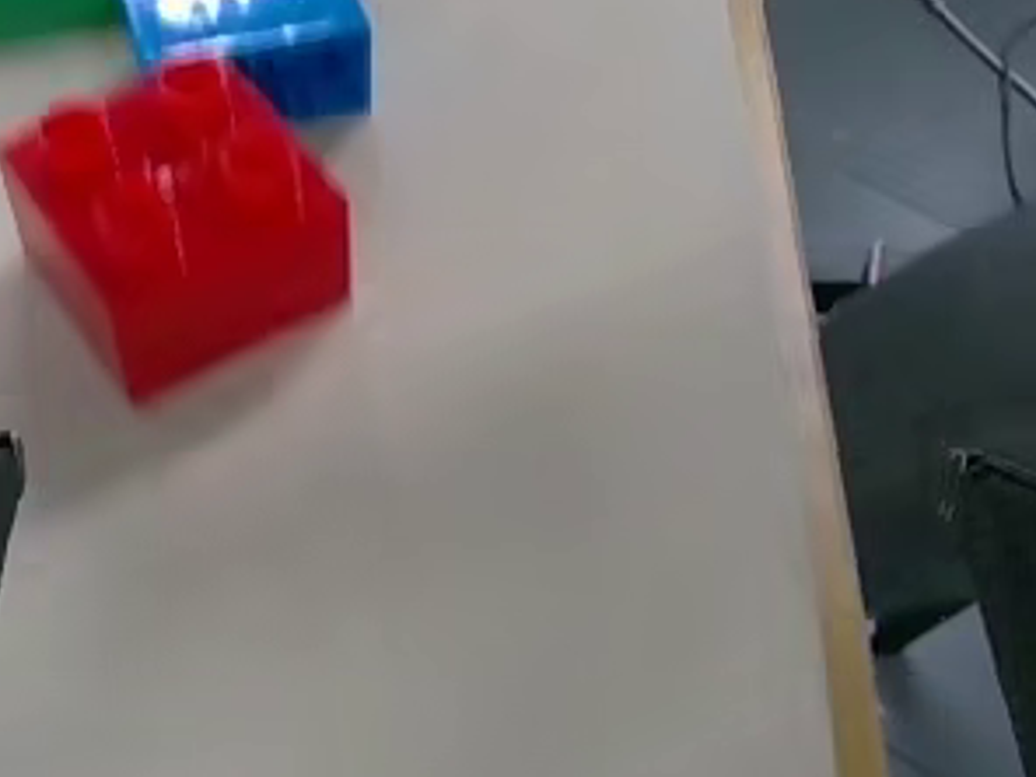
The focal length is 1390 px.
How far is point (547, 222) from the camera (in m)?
0.192
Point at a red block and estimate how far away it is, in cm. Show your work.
Position in the image: (180, 218)
Edges: (45, 281), (302, 153)
Size in pixels = √((302 - 45)² + (281 - 153)²) = 287 px
Real size ≈ 3.7 cm
Depth = focal length · real size / size in pixels = 1390 · 3.7 / 287 = 17.9 cm
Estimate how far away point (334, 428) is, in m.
0.172
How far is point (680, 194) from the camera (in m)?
0.195
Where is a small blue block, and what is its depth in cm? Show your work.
Position in the image: (281, 12)
Edges: (138, 57), (370, 26)
Size in pixels = √((370 - 138)² + (57 - 26)²) = 234 px
Real size ≈ 3.3 cm
Depth = focal length · real size / size in pixels = 1390 · 3.3 / 234 = 19.6 cm
